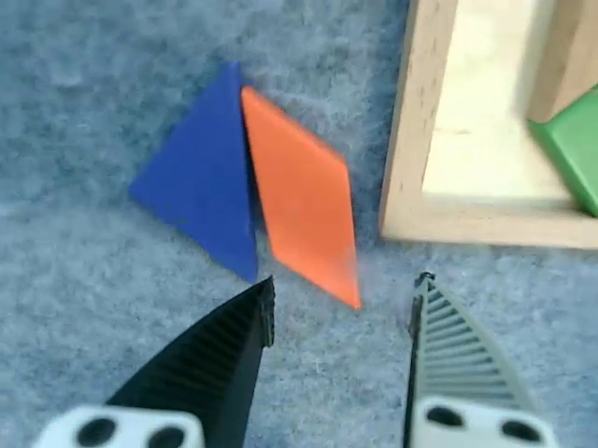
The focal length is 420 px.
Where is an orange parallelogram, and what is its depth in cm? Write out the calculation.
Position in the image: (302, 176)
Edges: (261, 206), (349, 188)
Span in pixels = √((349 − 261)² + (206 − 188)²) = 90 px
True span ≈ 2.5 cm
Depth = focal length × true span ÷ span in pixels = 420 × 2.5 ÷ 90 = 11.7 cm
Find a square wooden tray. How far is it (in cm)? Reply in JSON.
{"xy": [470, 179], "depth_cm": 12.1}
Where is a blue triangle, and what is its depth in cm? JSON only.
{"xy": [193, 184], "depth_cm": 11.6}
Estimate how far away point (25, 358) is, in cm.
15.9
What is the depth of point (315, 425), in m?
0.173
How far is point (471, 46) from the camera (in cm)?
10.6
